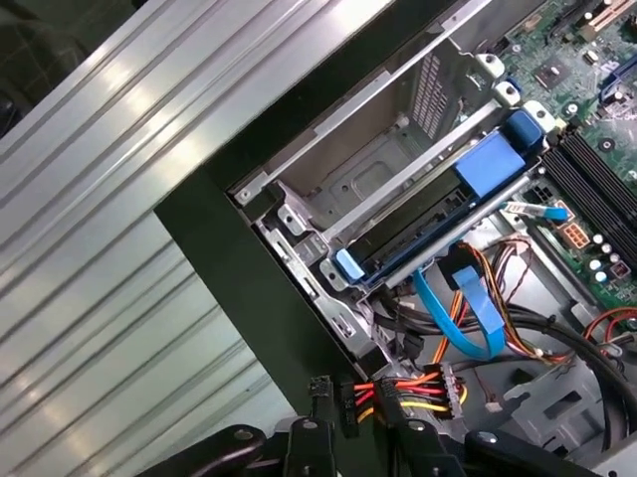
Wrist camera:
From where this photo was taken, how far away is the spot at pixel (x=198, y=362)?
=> 14.6 inches
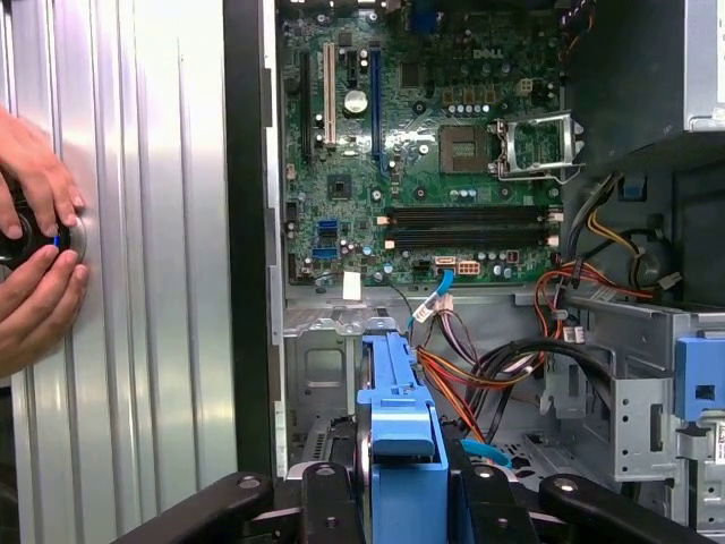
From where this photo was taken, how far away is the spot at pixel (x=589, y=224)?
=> 14.6 inches
